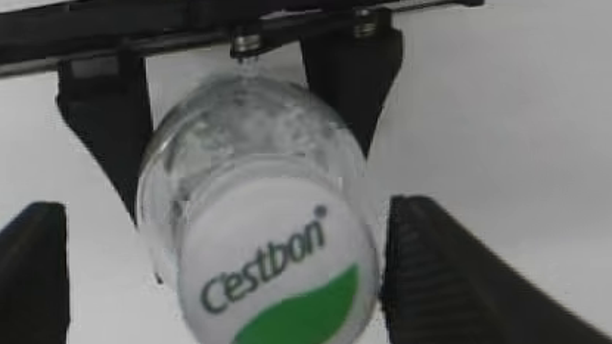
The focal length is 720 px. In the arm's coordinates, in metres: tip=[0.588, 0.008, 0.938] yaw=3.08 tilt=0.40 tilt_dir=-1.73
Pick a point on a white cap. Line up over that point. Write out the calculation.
White cap: pixel (279, 285)
Spot straight below the gripper: (231, 255)
Offset right in the image ≈ 0.006 m
Offset up in the image ≈ -0.001 m
Image right, in the arm's axes = (cos(yaw), sin(yaw)) = (cos(3.08), sin(3.08)) = (-0.998, 0.062)
Image up, in the arm's axes = (-sin(yaw), cos(yaw)) = (-0.062, -0.998)
Move = offset right * image right + offset up * image up = 0.006 * (-0.998, 0.062) + (-0.001) * (-0.062, -0.998) = (-0.006, 0.001) m
Goal = tip + move = (0.588, 0.008) + (-0.006, 0.001) = (0.582, 0.009) m
Distance to move = sqrt((-0.006)^2 + 0.001^2) = 0.006 m
Lined up to begin with (within 0.02 m)? 0.006 < 0.02, so yes
